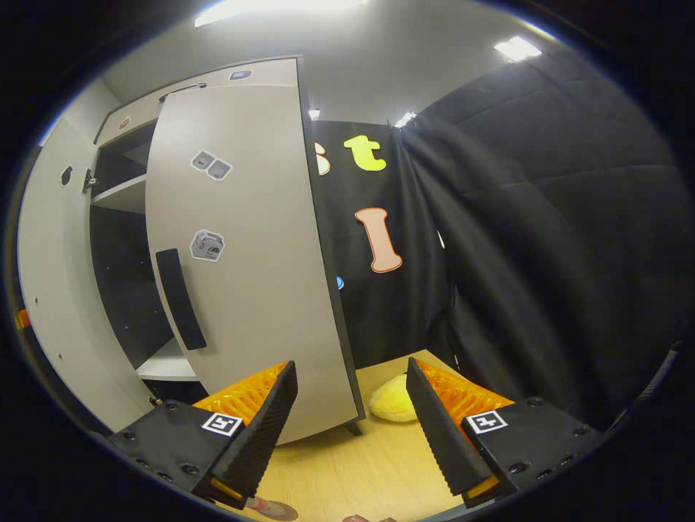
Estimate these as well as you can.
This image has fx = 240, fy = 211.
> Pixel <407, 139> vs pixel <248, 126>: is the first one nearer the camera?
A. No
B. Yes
A
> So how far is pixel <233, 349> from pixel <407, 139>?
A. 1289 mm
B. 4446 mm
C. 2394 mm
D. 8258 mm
A
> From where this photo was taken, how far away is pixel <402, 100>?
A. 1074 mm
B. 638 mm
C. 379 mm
A
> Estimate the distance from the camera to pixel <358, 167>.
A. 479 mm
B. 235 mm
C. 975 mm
C
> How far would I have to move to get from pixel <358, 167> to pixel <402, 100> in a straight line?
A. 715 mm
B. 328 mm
A
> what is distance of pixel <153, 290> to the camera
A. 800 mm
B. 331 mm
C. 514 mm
C
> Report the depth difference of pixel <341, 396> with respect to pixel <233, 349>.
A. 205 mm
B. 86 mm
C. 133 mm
B
